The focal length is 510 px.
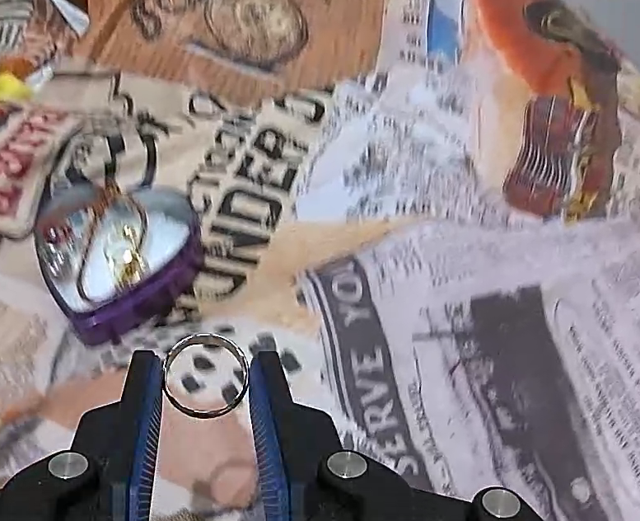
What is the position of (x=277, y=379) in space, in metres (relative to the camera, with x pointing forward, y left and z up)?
(0.107, 0.009, -0.026)

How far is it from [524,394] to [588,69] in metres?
0.466

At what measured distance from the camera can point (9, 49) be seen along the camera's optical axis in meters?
0.787

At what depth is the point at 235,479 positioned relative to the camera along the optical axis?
18.3 cm

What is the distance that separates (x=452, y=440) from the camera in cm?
21.5

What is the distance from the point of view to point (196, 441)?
19.1 cm

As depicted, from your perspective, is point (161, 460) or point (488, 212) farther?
point (488, 212)

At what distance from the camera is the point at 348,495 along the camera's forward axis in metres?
0.076

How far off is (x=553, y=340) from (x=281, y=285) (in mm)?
160

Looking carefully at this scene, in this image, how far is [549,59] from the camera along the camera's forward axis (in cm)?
54.5

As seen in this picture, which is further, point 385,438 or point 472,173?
point 472,173

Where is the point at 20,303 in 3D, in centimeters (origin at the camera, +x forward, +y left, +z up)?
(26.6, 17.7, -2.8)

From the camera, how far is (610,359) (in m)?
0.265

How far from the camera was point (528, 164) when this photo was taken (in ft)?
1.391

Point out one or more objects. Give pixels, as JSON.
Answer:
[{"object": "larger thin silver ring", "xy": [204, 375]}]

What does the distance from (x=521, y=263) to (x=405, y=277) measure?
87 millimetres

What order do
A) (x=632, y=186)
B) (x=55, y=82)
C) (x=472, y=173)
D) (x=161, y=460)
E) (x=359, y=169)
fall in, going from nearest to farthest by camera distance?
(x=161, y=460)
(x=359, y=169)
(x=472, y=173)
(x=632, y=186)
(x=55, y=82)

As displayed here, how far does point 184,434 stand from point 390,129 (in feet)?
0.989
